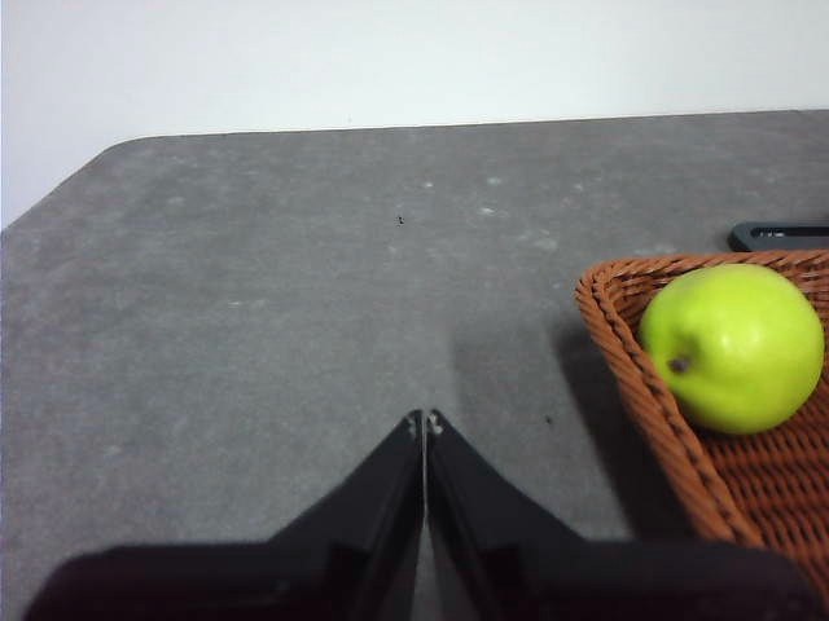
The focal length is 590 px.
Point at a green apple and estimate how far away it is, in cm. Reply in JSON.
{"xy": [735, 344], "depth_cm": 23.0}
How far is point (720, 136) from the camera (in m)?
0.675
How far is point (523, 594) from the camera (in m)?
0.054
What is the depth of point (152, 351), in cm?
35.5
